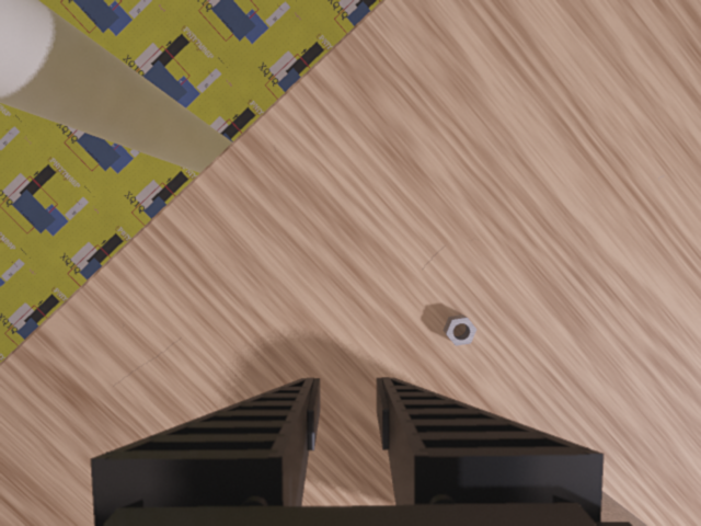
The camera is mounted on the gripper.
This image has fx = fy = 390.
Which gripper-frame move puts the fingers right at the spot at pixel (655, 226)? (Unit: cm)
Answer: Right 19 cm; up 6 cm; forward 9 cm
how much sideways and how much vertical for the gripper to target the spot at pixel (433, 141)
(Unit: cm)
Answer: Right 5 cm; up 11 cm
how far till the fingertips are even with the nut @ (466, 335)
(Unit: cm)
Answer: Approx. 9 cm
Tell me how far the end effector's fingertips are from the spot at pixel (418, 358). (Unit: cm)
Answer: Approx. 11 cm
